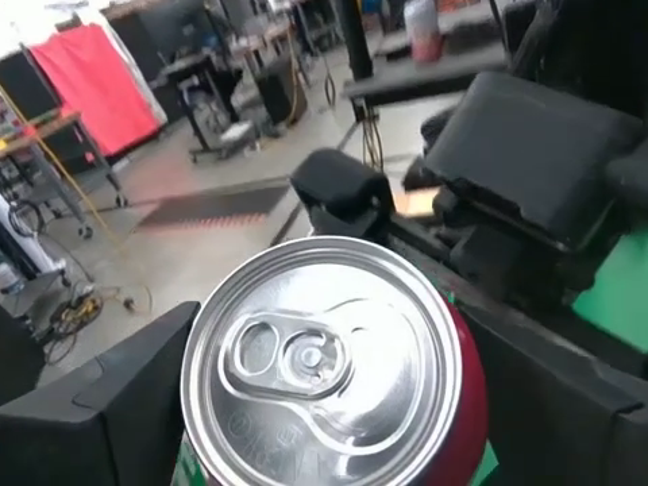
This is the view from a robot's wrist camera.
Query: If I'm looking through this camera, how far away is the surface at column 116, row 226? No need to be exact. Answer in a sentence.
Result: Its depth is about 371 centimetres.
Query: From the camera's viewpoint, is the surface at column 39, row 50 closer in than the surface at column 609, row 450? (Y/N)
Result: N
Query: What's the range from the camera to the surface at column 361, row 348? No need to be exact. Answer in a sentence.
Result: I'd estimate 8 centimetres.
